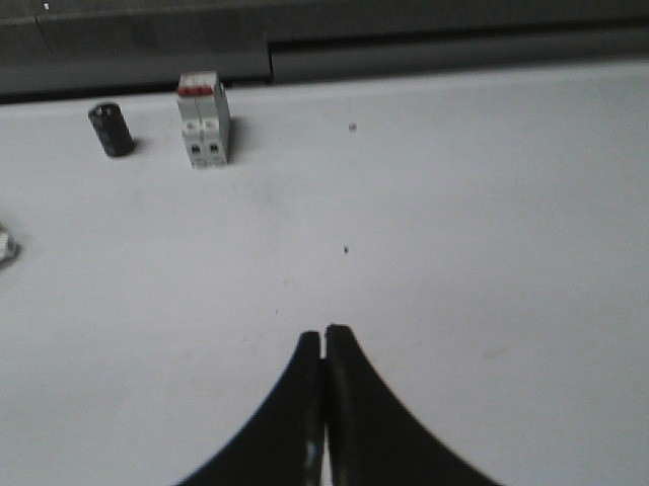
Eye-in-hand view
1. What's the depth to the point at 469,95?
21.9 in
2. what depth is the point at 460,86 at
22.4 in
3. So how far away from us is the point at 150,177 in this picture?
19.1 in
4. Determine the distance from the point at 469,95 to the point at 534,304.
10.9 in
